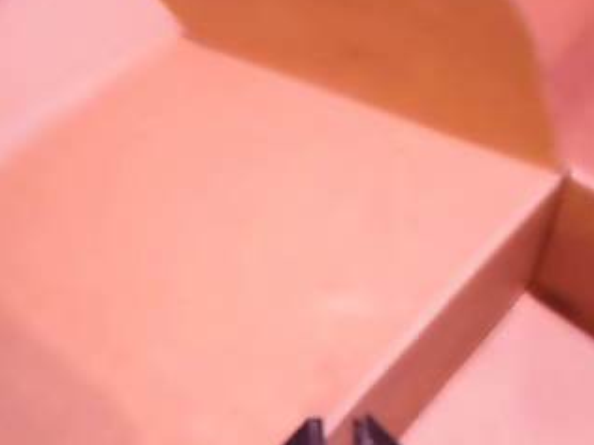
Between the spot at (x=559, y=381) and the spot at (x=236, y=97), the more distant from the lens is the spot at (x=236, y=97).
Between the spot at (x=148, y=34) and the spot at (x=410, y=138), the more distant from the lens is the spot at (x=148, y=34).
Between the spot at (x=129, y=383) and the spot at (x=357, y=100), the more distant from the lens is the spot at (x=357, y=100).
In camera coordinates, the spot at (x=40, y=249) has a depth of 12 inches.
